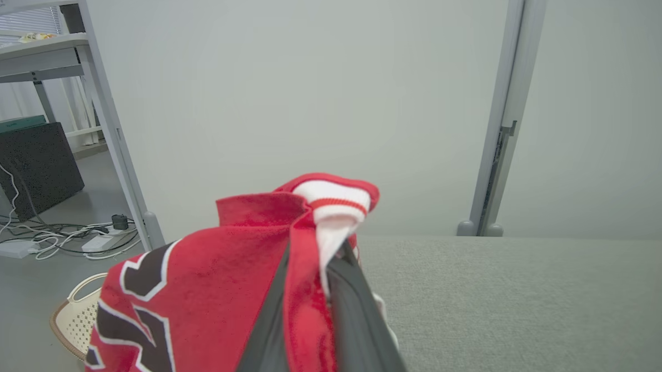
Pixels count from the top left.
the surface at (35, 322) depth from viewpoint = 75.7cm
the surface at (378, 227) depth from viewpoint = 77.6cm
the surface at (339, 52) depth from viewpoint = 63.4cm
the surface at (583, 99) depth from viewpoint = 58.9cm
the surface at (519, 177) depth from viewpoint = 66.8cm
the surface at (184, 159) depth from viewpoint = 77.6cm
